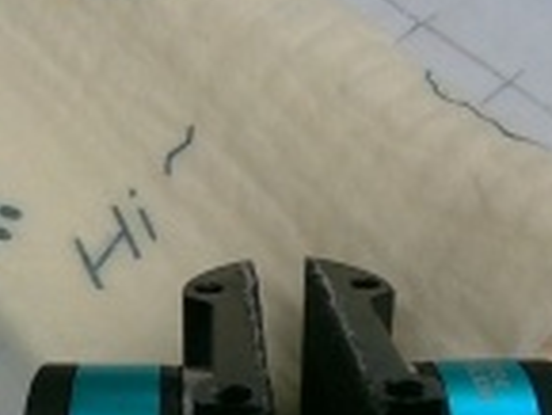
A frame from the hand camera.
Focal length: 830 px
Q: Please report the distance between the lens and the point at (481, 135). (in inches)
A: It's roughly 4.2 in from the lens.
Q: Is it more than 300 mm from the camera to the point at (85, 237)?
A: no
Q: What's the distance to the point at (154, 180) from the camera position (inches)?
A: 5.0 in.
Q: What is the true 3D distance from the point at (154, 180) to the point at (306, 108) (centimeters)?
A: The distance is about 2.7 cm.
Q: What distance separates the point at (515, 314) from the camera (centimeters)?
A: I'd say 9.8 cm.
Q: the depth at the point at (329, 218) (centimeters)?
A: I'd say 11.1 cm.
